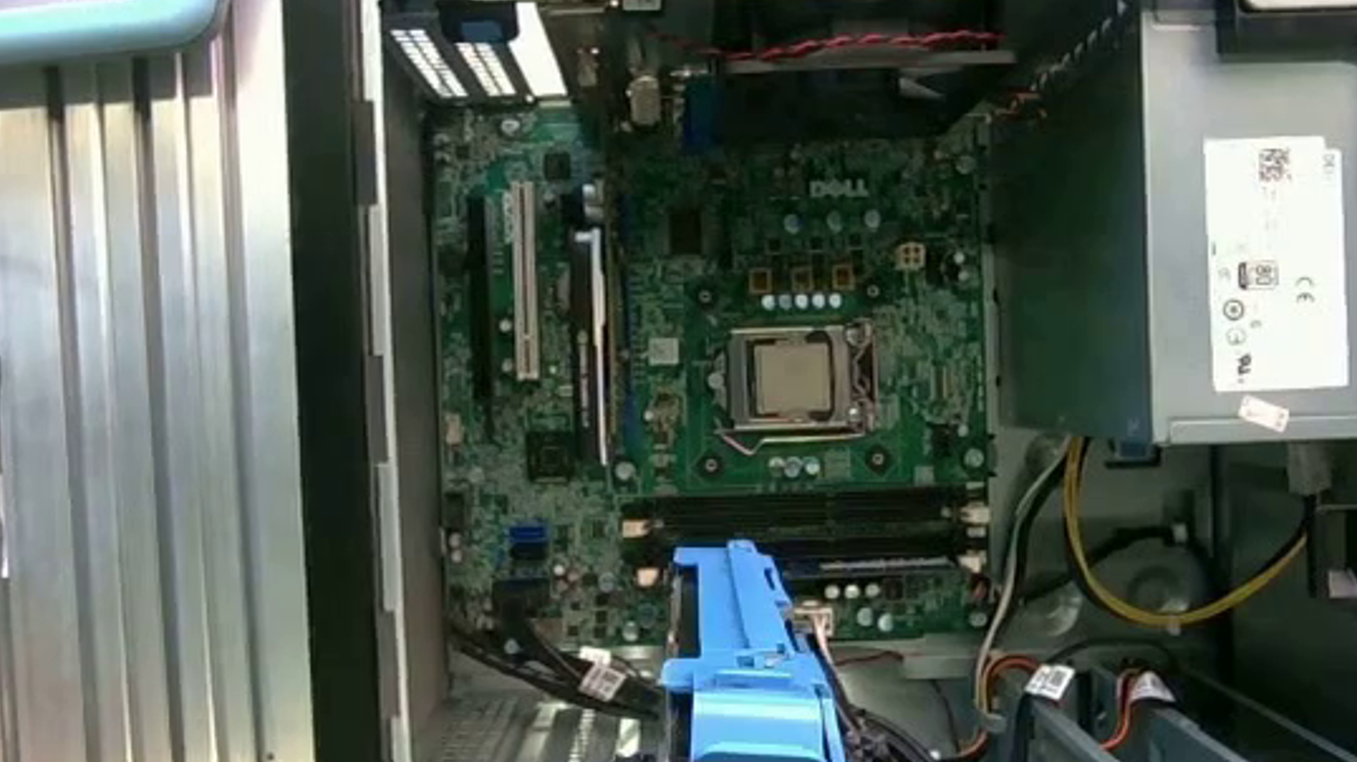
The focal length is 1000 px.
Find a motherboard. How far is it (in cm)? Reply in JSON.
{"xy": [702, 344], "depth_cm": 44.4}
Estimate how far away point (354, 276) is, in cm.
28.9
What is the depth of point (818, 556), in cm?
44.1
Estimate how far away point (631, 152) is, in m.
0.443
